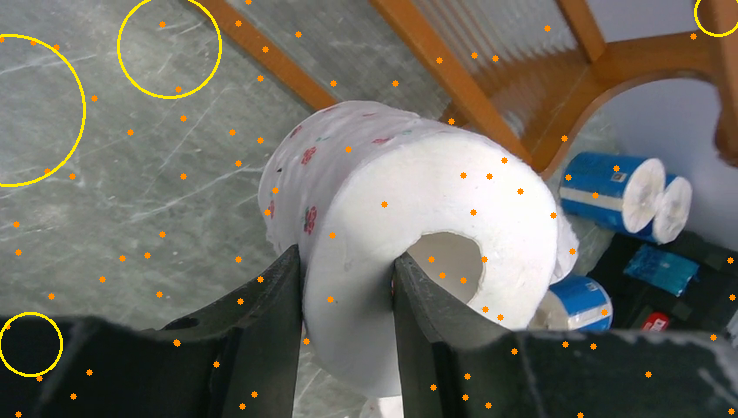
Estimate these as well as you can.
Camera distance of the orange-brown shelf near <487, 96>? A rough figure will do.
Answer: approx. 29 centimeters
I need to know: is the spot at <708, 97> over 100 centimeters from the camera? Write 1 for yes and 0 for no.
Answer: 0
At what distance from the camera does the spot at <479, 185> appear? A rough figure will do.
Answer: approx. 13 centimeters
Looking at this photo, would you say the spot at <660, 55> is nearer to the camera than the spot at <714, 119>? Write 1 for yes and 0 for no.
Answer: 1
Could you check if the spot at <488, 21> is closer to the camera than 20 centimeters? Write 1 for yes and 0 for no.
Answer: 0
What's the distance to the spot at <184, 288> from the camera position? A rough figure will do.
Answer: approx. 36 centimeters
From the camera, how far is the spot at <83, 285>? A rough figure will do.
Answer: approx. 32 centimeters
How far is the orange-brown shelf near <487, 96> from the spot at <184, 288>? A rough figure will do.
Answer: approx. 33 centimeters
